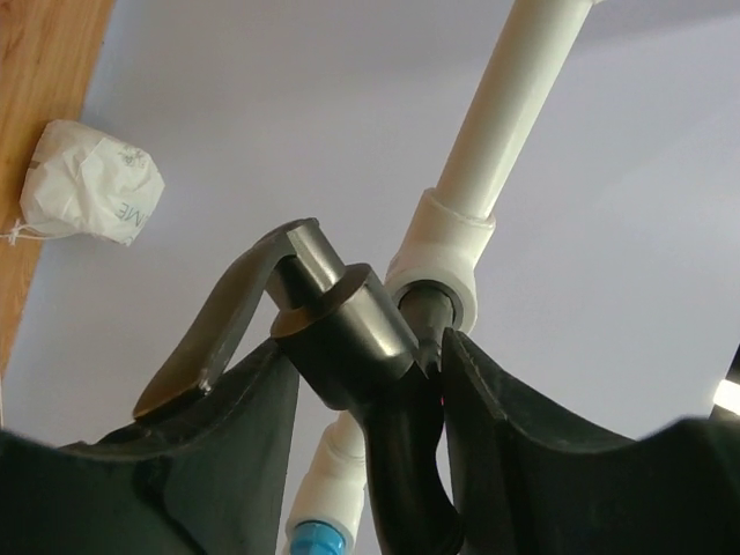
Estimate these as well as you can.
(1) Work out how far the spot at (16, 340) is from the camera's viewpoint. Round it.
Solution: About 62 cm
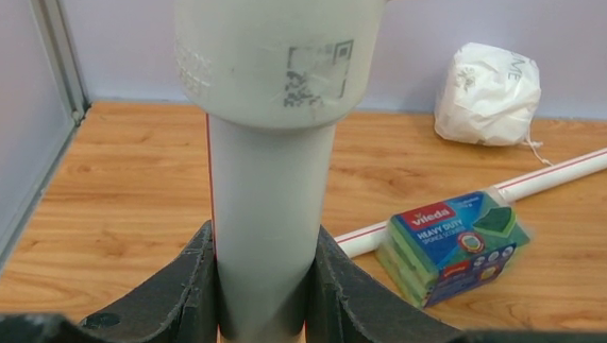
(2) Work out how far the spot at (88, 86) is from the camera's viewpoint. Round it.
Solution: About 70 cm
